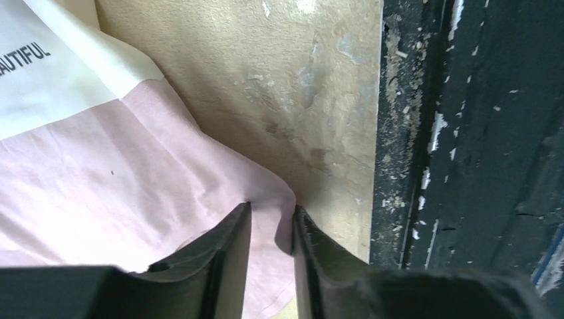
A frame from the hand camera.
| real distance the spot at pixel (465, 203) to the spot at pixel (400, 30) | 3.3 in. |
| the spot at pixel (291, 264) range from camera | 7.2 in. |
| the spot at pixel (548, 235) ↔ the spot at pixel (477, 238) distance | 1.1 in. |
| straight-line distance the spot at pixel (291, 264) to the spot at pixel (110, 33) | 6.2 in. |
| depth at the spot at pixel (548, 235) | 5.1 in. |
